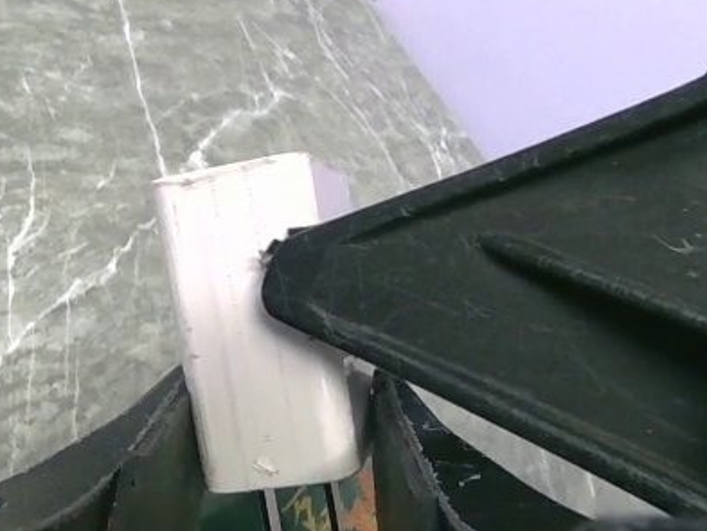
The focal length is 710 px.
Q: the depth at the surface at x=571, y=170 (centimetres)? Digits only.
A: 10.3
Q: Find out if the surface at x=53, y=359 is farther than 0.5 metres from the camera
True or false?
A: False.
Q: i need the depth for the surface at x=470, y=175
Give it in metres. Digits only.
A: 0.105
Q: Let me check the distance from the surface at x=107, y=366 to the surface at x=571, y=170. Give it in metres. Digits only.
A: 0.258
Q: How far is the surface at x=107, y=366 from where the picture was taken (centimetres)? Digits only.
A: 31.0
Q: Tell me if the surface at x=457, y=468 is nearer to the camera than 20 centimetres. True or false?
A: True.
